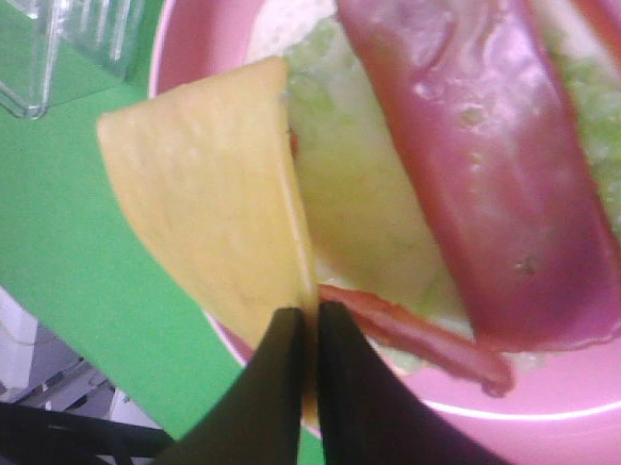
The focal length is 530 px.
**Could you estimate how far the point at column 582, row 23 is from the camera? Use a full sentence.**
Relative to the camera, the point at column 582, row 23 sits at a depth of 124 millimetres.

**Does the camera see the point at column 606, row 35 from a shorter distance than the point at column 95, row 303? Answer yes or no.**
Yes.

**Would the point at column 467, row 87 be farther from the viewpoint than the point at column 239, row 44? Answer yes or no.**
No.

**Can you estimate how far the point at column 564, row 86 is from the point at column 239, row 44? Use a full sentence.**
From the point at column 239, row 44 to the point at column 564, row 86 it is 106 millimetres.

**Work out how far the point at column 533, row 209 is from the camera's viewpoint. Use a full sentence.**
In this image, the depth of the point at column 533, row 209 is roughly 137 millimetres.

